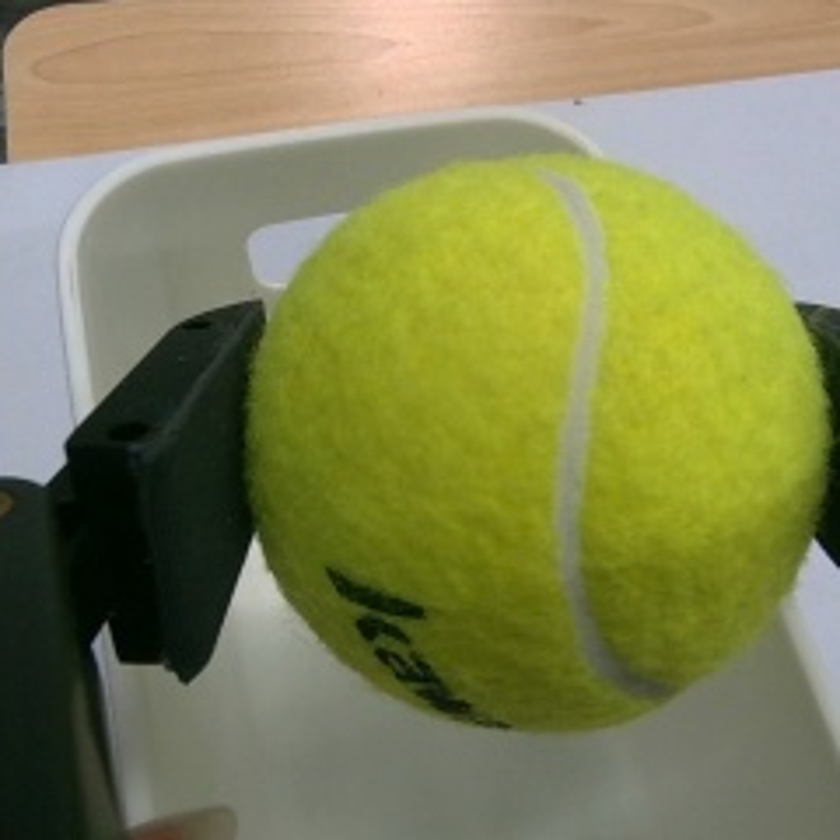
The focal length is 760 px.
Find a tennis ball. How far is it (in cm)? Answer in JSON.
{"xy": [540, 428], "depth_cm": 5.8}
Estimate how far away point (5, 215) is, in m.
0.240
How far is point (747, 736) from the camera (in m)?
0.130
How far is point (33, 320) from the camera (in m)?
0.225
